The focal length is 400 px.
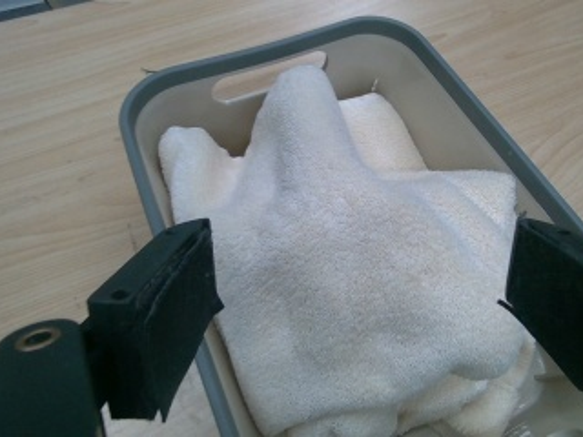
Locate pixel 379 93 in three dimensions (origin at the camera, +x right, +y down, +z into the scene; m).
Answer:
(0.067, -0.095, 0.295)

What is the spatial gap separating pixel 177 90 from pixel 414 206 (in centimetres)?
16.0

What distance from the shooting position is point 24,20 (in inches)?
15.22

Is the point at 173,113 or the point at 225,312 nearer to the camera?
the point at 225,312

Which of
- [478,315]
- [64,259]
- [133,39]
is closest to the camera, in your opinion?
[478,315]

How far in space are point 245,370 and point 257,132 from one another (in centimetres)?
13.9

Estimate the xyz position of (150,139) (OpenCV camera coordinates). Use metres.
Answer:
(-0.082, -0.046, 0.237)

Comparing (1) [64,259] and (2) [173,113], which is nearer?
(2) [173,113]

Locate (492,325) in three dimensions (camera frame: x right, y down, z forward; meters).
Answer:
(0.079, 0.042, 0.149)

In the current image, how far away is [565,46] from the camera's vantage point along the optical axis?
0.38 metres

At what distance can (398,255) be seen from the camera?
0.16 m

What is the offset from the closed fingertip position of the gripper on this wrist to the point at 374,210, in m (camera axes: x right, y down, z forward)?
(0.016, -0.011, 0.050)

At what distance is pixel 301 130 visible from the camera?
19.6 centimetres

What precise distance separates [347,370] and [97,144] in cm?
26.4

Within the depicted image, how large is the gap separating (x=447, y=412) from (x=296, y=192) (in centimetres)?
13.6

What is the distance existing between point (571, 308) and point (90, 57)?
40.6 centimetres

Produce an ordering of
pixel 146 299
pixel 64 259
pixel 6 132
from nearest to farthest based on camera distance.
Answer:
pixel 146 299 → pixel 64 259 → pixel 6 132

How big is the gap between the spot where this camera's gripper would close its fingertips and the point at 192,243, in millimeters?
46

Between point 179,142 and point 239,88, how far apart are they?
6.7 cm

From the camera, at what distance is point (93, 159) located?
31.2 cm

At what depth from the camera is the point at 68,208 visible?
292 mm

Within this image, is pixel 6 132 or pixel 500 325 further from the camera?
pixel 6 132

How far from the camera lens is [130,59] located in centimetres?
36.3

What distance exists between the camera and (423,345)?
153 millimetres

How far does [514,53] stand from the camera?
14.73 inches

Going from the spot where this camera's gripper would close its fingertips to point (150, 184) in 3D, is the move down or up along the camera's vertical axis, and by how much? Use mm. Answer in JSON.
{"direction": "up", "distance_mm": 24}

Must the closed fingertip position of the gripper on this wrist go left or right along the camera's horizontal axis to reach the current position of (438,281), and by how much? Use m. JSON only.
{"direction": "right", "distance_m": 0.040}
